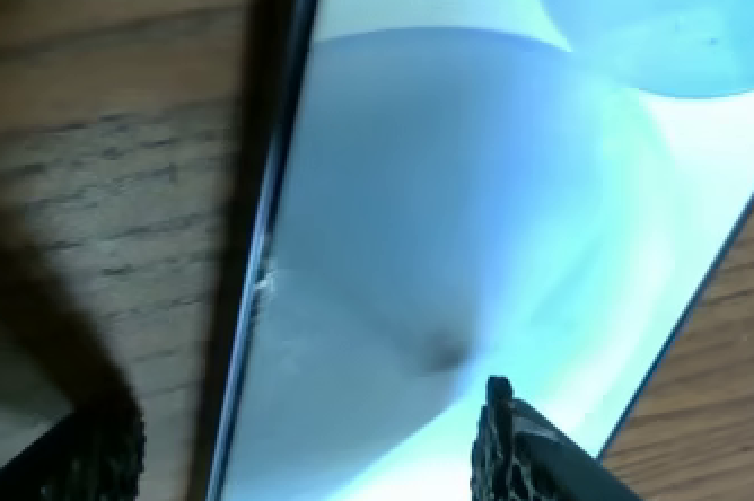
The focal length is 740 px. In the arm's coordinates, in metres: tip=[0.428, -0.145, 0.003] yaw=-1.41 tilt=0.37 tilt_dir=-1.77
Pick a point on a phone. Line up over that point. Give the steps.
Phone: pixel (563, 30)
Where the gripper would land: (297, 403)
Error right in the image: about 0.030 m
Error up in the image: about 0.050 m
Image right, in the arm's axes = (cos(yaw), sin(yaw)) = (cos(-1.41), sin(-1.41)) = (0.160, -0.987)
Image up, in the arm's axes = (-sin(yaw), cos(yaw)) = (0.987, 0.160)
Move = error right * image right + error up * image up = 0.030 * (0.160, -0.987) + 0.050 * (0.987, 0.160) = (0.054, -0.022) m
New position = tip + move = (0.428, -0.145) + (0.054, -0.022) = (0.482, -0.167) m
Length of the move = sqrt(0.054^2 + (-0.022)^2) = 0.058 m
Lined up before moving (within 0.02 m)? 0.058 >= 0.02, so no
